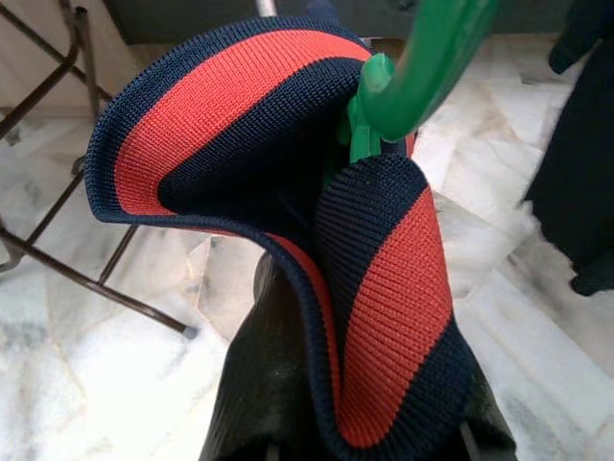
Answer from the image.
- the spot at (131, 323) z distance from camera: 0.861 metres
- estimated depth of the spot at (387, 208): 0.057 metres
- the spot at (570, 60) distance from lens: 0.561 metres
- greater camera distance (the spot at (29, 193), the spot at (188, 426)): the spot at (29, 193)
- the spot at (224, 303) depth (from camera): 0.859 metres
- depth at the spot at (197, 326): 0.837 metres
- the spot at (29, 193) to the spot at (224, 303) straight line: 0.729 metres
